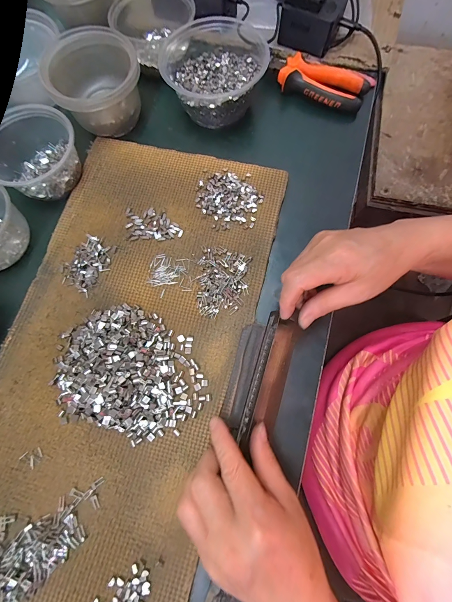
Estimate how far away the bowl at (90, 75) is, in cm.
35.2
